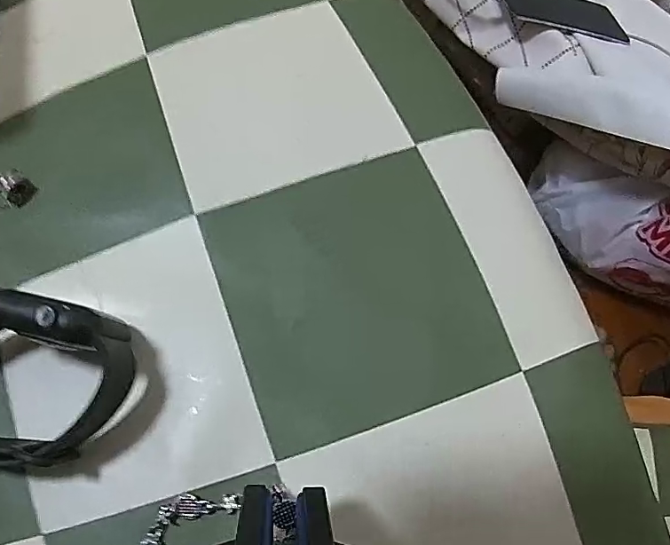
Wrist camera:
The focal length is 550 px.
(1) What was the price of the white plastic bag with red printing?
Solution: Can't tell from the photo
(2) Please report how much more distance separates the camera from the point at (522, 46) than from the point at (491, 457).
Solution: Approx. 39.6 cm.
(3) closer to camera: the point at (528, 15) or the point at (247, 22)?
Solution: The point at (247, 22).
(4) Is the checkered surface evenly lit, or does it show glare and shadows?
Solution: It shows some glare and shadows
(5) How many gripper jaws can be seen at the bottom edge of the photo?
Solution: Two
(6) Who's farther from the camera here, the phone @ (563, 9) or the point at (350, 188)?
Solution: The phone @ (563, 9).
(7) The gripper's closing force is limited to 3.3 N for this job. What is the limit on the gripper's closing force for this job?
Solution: 3.3 N
